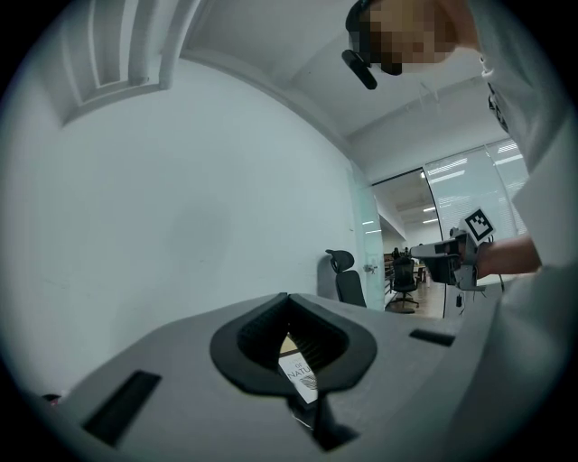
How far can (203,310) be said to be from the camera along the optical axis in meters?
0.461

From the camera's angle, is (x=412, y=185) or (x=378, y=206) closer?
(x=378, y=206)

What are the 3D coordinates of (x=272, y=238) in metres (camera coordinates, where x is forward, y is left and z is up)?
(0.750, 0.089, -0.052)

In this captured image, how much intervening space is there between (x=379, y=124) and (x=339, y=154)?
1.700 metres

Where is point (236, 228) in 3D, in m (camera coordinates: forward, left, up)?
(0.627, 0.248, 0.003)

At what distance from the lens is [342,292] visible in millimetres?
682

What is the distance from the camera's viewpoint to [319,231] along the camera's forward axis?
3.385ft

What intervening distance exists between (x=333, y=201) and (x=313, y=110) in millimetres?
1688

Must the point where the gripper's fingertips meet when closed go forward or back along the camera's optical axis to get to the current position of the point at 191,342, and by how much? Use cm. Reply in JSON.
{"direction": "back", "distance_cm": 6.0}

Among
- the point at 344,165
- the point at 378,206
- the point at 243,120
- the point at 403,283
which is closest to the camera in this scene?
the point at 243,120

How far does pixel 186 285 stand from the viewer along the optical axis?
444 mm

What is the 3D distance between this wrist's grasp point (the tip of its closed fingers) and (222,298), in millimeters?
565

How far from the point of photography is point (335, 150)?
159.5cm

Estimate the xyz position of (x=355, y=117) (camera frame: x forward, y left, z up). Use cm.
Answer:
(198.8, -126.1, 210.4)

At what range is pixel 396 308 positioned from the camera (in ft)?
6.973

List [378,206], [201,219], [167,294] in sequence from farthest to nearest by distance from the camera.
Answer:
1. [378,206]
2. [201,219]
3. [167,294]

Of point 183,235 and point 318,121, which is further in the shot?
point 318,121

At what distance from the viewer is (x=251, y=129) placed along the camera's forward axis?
0.783 meters

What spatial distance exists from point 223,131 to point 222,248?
669 millimetres

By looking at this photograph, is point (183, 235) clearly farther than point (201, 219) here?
No

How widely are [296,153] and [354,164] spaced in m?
1.121

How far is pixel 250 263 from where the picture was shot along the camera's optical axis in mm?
642

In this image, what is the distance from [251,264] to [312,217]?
576 mm

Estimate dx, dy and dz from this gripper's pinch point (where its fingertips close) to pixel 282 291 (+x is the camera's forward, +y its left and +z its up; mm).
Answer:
(615, 42, -293)

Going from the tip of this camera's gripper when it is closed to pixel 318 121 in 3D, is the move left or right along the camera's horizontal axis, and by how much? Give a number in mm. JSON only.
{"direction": "right", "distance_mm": 462}

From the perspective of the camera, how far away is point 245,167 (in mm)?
714

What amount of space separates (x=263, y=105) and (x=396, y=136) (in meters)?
2.595
